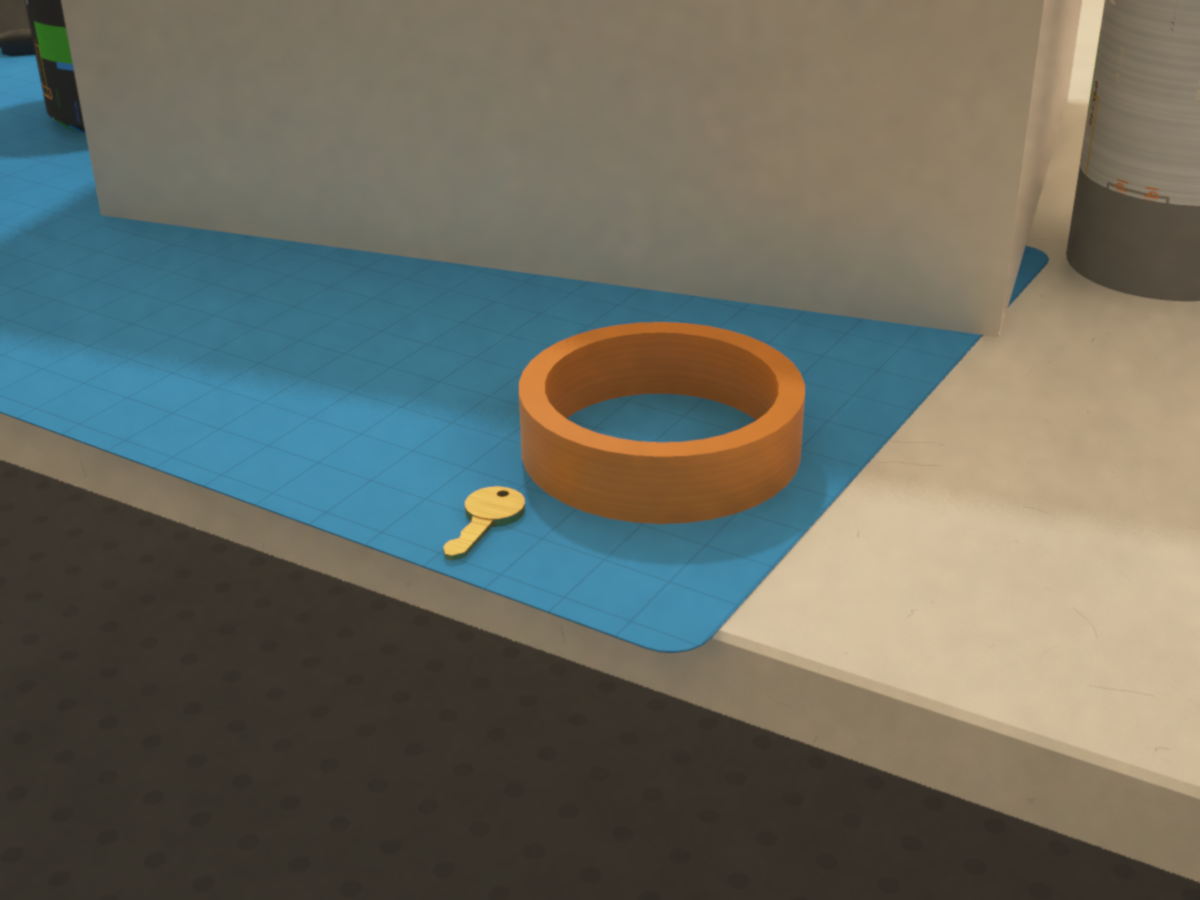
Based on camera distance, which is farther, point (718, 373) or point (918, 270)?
point (918, 270)

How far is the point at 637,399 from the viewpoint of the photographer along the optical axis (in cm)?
54.0

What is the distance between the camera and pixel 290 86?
2.071 ft

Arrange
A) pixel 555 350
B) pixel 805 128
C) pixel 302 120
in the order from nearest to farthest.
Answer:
pixel 555 350
pixel 805 128
pixel 302 120

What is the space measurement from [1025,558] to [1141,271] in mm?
204

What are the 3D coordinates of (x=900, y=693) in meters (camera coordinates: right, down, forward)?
(0.079, 0.064, 0.403)

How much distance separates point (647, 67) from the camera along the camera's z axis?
1.888 ft

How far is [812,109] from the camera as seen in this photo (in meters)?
0.562

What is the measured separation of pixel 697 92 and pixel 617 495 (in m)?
0.183

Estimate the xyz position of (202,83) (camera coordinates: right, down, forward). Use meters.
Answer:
(-0.167, -0.154, 0.645)

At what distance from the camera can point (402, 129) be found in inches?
24.54

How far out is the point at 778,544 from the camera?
18.14 inches

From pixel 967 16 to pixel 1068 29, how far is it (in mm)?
206

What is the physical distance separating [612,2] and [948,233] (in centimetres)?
15.1

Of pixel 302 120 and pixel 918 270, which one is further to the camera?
pixel 302 120

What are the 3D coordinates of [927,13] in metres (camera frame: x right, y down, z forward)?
(0.113, -0.151, 0.532)

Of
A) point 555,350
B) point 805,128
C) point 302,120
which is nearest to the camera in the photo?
point 555,350

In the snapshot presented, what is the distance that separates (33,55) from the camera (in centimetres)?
92.2

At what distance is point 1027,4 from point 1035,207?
176 millimetres

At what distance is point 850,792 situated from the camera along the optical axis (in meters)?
1.245

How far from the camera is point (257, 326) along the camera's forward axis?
595 mm

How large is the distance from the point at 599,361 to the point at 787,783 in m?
0.800

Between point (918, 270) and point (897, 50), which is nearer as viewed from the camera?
point (897, 50)
